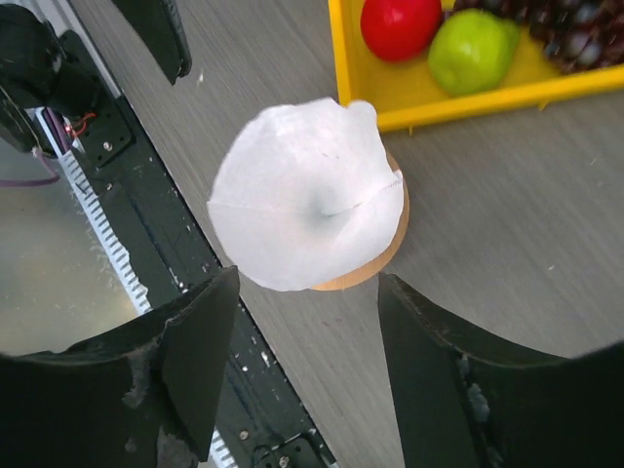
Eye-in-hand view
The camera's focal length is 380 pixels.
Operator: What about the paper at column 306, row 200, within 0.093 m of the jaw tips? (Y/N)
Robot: N
